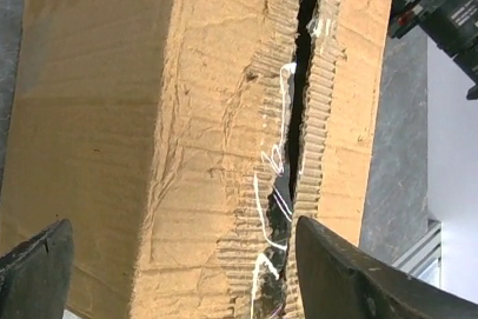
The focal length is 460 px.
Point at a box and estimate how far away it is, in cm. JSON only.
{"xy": [154, 128], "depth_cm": 16.9}
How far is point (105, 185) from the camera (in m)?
0.19
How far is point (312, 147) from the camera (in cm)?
22.6
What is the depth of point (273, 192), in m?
0.21
